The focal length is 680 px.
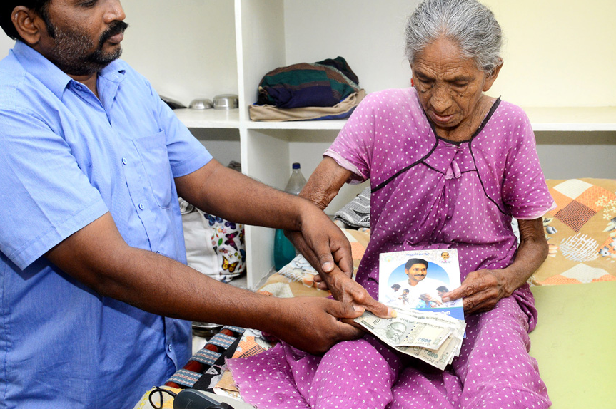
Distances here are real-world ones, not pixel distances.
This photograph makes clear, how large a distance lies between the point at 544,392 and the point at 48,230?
1262 millimetres

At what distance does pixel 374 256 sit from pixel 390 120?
0.43 metres

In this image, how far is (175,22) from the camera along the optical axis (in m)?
4.01

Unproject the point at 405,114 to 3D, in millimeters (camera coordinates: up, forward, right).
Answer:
(278, 2093, 301)

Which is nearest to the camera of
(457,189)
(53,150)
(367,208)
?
(53,150)

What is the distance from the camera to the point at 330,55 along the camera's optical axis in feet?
12.8

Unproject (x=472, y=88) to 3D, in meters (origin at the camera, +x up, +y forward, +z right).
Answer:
(0.33, 1.91, 0.47)

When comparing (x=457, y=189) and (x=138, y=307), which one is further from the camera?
(x=457, y=189)

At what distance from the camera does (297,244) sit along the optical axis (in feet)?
6.96

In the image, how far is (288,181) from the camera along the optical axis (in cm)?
395

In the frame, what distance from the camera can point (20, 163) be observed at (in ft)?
5.07

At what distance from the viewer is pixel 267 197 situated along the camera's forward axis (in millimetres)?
2144

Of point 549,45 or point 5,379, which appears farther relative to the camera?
point 549,45

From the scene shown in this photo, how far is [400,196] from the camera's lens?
2090 mm

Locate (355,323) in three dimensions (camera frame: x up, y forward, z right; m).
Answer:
(-0.32, 1.83, 0.13)

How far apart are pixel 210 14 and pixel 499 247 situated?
2507mm

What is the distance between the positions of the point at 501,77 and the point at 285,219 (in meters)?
2.05

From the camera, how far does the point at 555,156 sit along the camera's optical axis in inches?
146

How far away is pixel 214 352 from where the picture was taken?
2140mm

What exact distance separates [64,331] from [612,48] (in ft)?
9.95

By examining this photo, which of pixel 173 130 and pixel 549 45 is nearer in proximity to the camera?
pixel 173 130

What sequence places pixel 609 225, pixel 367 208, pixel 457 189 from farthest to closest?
1. pixel 367 208
2. pixel 609 225
3. pixel 457 189

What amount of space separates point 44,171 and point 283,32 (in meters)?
2.55
